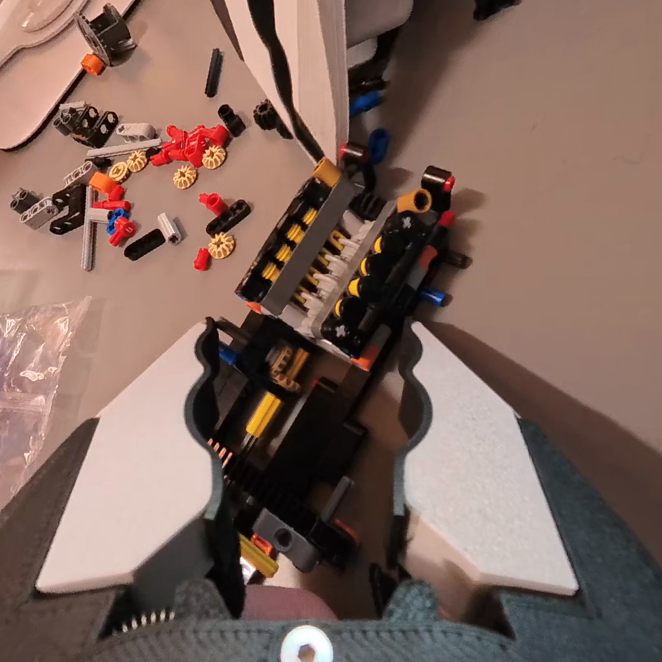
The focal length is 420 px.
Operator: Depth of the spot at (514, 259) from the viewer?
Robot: Approximately 15.3 cm.
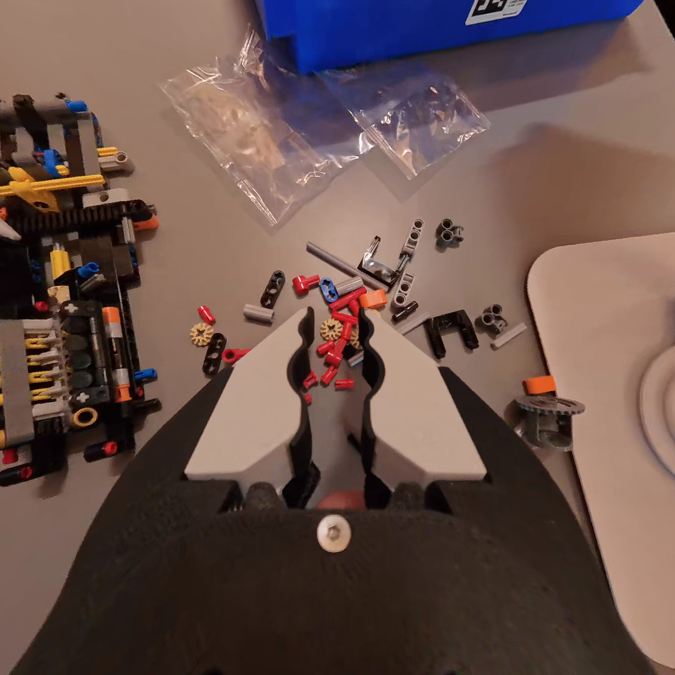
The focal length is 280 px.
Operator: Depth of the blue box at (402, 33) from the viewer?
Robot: Approximately 18.3 cm.
